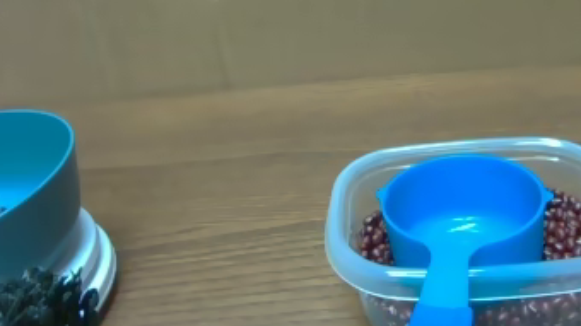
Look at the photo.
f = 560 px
[request] Distance of the white scale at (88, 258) from the gripper fingertips?
(a) 65.9 centimetres
(b) 30.2 centimetres
[reply] b
[request] How much reach is still needed along the approach axis to get level with the small blue scoop?
(a) 21.1 centimetres
(b) 9.7 centimetres
[reply] a
[request] If you want to line up with the small blue scoop, is it a left or a right move?
(a) right
(b) left
[reply] a
